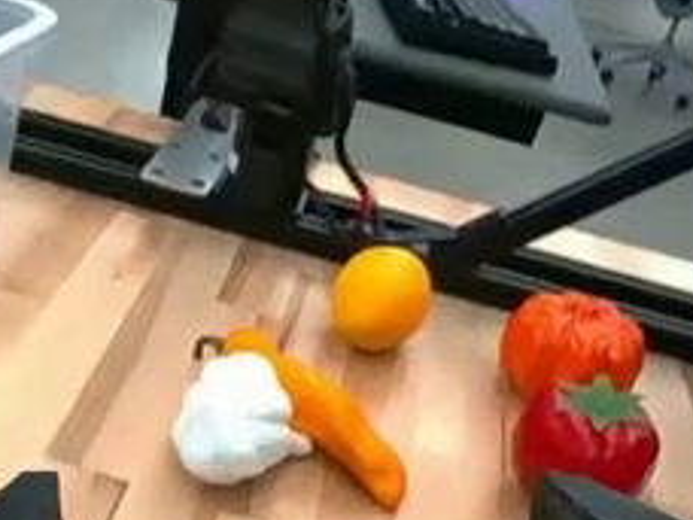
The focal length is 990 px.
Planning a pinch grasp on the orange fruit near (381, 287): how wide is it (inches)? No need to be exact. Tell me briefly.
The width across the orange fruit near (381, 287) works out to 2 inches.
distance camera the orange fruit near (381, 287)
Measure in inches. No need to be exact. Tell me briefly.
The depth of the orange fruit near (381, 287) is 23 inches.
